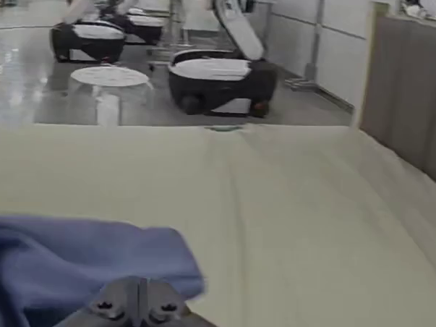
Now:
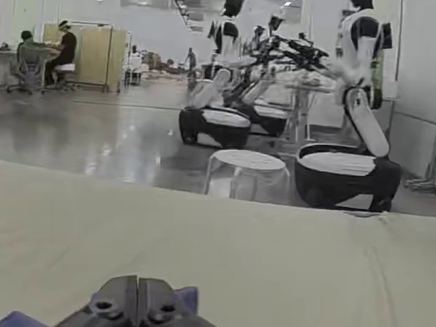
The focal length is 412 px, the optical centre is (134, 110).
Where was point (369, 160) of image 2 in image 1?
[244, 64]
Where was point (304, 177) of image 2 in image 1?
[178, 85]
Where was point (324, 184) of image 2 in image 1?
[199, 91]
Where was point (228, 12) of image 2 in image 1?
out of view
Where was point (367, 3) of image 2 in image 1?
out of view
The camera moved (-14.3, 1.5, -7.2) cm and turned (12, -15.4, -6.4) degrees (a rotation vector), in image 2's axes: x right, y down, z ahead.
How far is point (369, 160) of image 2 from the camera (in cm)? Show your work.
Match in image 1: (244, 64)
Lens distortion: too large to triangulate
Depth by eye ≈ 237.2 cm
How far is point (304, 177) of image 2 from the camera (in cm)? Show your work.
Match in image 1: (178, 85)
Lens distortion: too large to triangulate
Depth by eye ≈ 254.1 cm
